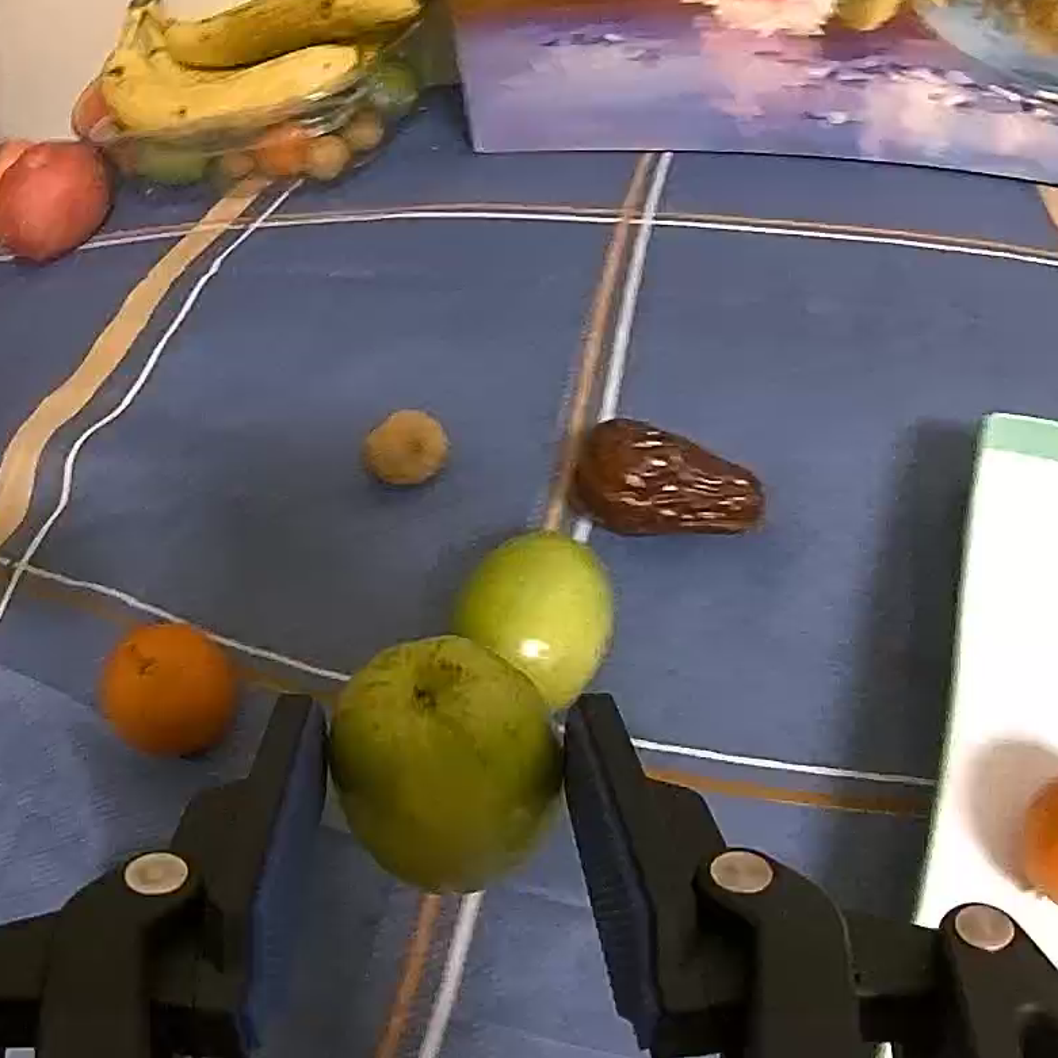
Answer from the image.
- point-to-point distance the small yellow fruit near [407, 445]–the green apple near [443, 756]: 168 mm
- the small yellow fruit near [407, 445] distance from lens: 264 mm
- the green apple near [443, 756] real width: 31 mm
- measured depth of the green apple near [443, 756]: 105 mm
